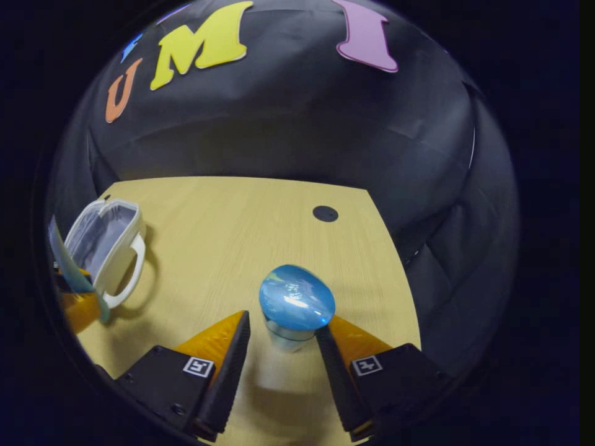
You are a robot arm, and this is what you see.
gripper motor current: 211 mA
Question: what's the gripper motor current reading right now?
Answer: 211 mA

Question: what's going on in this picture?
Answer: a gripper with black and orange fingers is around a shiny blue-topped object on a light wooden table, with a white-rimmed container off to the left and colorful letters on a dark backdrop.

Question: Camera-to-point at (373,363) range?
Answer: 66 millimeters.

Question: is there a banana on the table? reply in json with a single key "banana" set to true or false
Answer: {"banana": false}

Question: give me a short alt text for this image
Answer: fisheye view of a gripper at a wooden table

